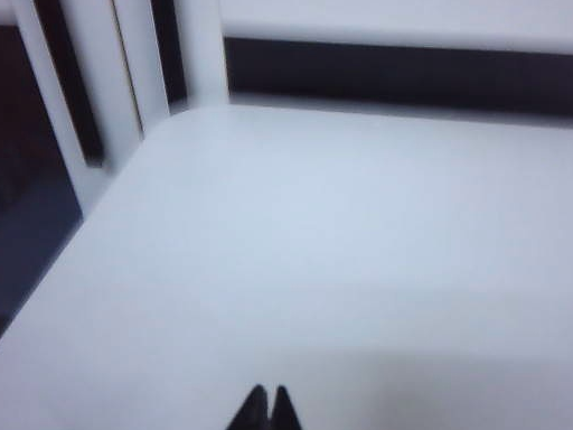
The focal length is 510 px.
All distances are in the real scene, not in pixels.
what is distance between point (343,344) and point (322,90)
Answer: 8.2 inches
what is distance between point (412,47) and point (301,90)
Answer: 3.2 inches
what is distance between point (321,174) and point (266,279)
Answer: 3.3 inches
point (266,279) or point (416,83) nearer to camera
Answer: Point (266,279)
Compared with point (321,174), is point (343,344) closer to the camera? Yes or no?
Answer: Yes
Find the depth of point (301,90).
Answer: 14.0 inches
